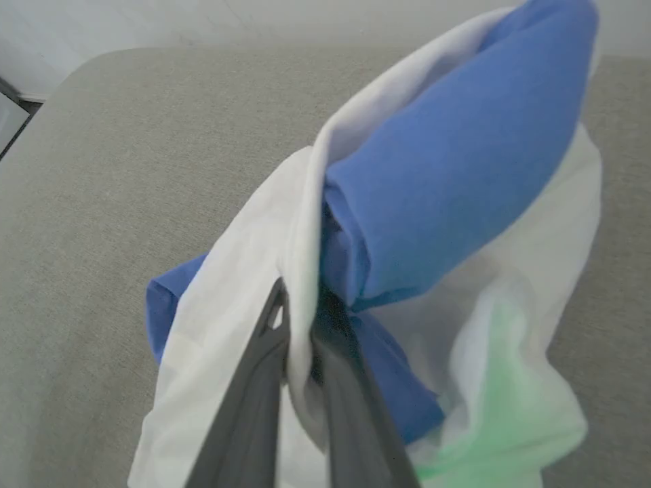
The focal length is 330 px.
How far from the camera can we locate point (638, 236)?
0.576 feet

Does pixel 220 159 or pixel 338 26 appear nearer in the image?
pixel 220 159

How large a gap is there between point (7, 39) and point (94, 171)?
3.103 feet

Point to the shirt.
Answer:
(455,156)

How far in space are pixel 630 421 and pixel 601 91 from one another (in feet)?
0.640

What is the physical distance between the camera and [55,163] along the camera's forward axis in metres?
0.341

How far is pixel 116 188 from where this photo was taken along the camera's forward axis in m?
0.292

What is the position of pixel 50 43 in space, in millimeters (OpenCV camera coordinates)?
(-678, -498, 749)

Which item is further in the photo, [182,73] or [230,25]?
[230,25]

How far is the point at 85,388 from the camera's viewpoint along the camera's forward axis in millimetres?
220

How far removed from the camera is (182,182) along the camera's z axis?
0.274 meters

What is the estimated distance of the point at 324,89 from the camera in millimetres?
286

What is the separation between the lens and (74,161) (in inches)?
13.07

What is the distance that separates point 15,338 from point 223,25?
499mm

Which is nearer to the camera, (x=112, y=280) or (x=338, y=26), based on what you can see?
(x=112, y=280)

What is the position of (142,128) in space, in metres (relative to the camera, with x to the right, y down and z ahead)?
(-0.188, -0.119, 0.328)

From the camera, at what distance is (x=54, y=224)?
29.6cm

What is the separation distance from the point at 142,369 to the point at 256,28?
487mm
